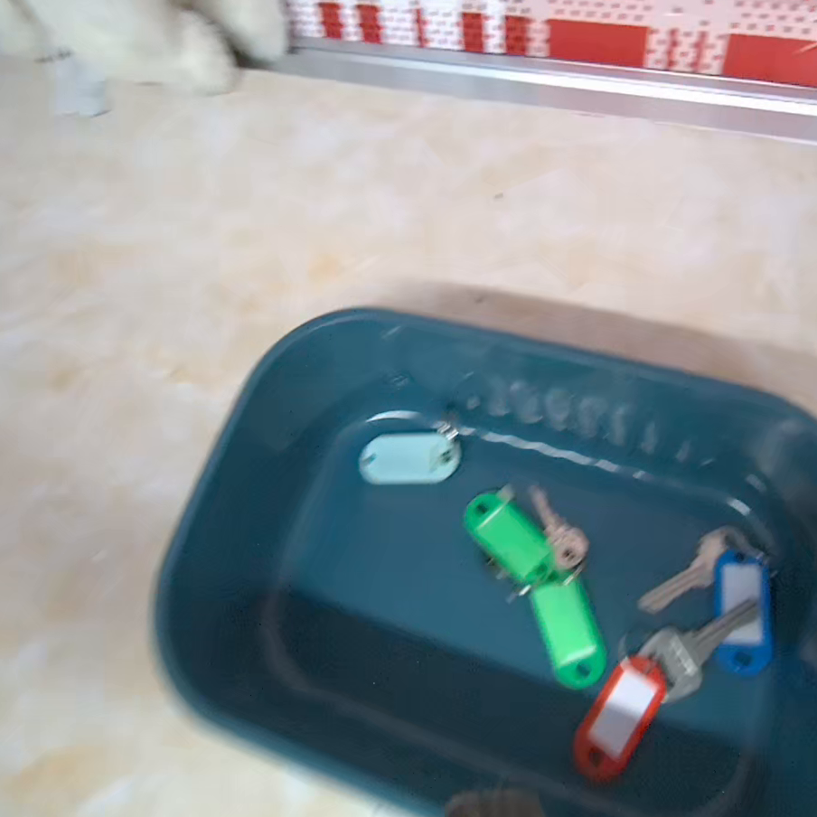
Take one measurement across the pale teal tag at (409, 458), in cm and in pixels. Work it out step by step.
Physical span: about 5.2 cm
Opposite edges: (359, 458), (460, 458)
Apparent span = 460 - 359 = 101 px
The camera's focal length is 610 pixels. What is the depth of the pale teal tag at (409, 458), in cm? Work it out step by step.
Depth = focal length * physical span / apparent span = 610 * 5.2 / 101 = 31.4 cm
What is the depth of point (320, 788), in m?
0.264
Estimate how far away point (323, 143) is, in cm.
39.0
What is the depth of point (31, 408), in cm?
35.2
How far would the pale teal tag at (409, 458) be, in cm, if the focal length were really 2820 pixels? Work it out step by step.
Depth = focal length * physical span / apparent span = 2820 * 5.2 / 101 = 145.2 cm
